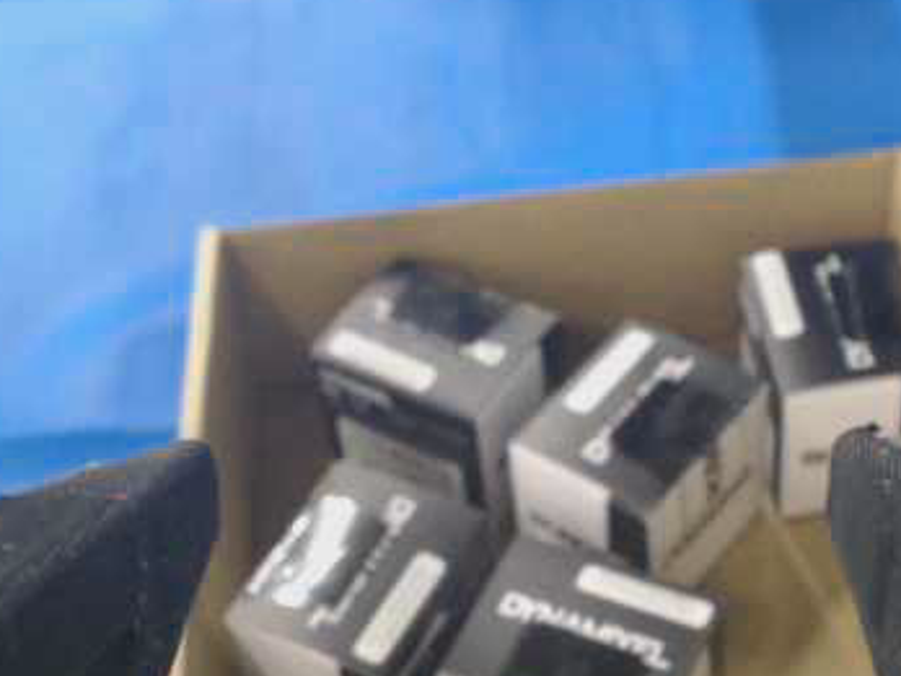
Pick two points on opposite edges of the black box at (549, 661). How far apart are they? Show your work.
True size ≈ 6.4 cm
Endpoints: (446, 661), (710, 661)
Apparent size = 710 - 446 = 264 px
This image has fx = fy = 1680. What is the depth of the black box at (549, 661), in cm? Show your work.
Depth = focal length * true size / apparent size = 1680 * 6.4 / 264 = 40.7 cm
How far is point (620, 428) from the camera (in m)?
0.46
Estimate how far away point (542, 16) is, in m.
0.68
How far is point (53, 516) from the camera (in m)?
0.12
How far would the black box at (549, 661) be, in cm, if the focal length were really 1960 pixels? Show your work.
Depth = focal length * true size / apparent size = 1960 * 6.4 / 264 = 47.5 cm
